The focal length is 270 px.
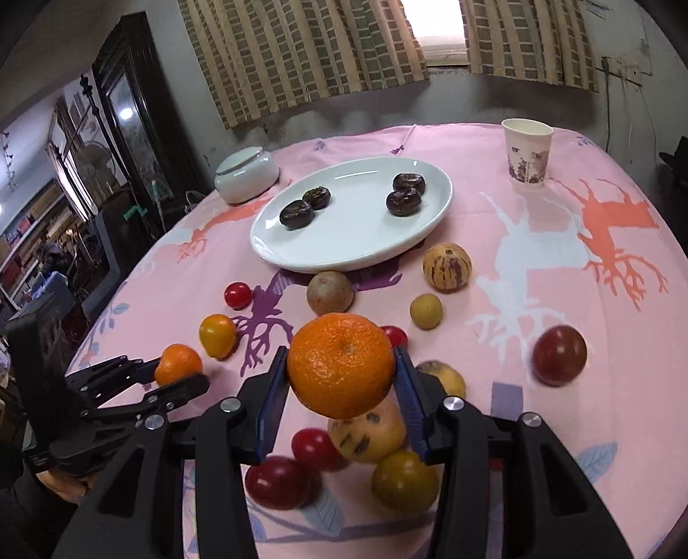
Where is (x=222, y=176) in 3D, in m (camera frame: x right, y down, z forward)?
(-0.241, -0.206, 0.476)

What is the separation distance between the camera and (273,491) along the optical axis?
0.115 meters

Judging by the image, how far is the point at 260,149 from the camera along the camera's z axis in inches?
19.36

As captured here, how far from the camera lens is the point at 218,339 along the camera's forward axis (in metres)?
0.229

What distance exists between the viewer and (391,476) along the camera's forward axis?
109mm

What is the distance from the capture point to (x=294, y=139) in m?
1.115

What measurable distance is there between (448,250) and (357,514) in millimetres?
208

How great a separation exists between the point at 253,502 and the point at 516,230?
340 mm

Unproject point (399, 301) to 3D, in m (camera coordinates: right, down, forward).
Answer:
(0.048, 0.019, 0.231)

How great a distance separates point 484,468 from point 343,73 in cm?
96.7

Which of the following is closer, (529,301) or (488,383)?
(488,383)

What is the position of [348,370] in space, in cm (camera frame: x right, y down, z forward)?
(0.2, 3.4, 10.0)

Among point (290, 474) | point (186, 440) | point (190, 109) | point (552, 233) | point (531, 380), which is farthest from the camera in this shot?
point (190, 109)

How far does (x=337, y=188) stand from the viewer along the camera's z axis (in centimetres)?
40.3

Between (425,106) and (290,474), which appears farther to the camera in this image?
(425,106)

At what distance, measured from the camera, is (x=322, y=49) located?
71.1 cm

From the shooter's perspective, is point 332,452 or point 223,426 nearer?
point 223,426

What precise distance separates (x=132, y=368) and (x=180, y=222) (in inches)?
17.77

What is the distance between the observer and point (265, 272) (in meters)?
0.314

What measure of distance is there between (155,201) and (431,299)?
1818mm

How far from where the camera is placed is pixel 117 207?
4.378 ft

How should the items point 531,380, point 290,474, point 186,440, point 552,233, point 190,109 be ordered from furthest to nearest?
point 190,109, point 552,233, point 531,380, point 290,474, point 186,440

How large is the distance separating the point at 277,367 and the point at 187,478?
6.61 inches
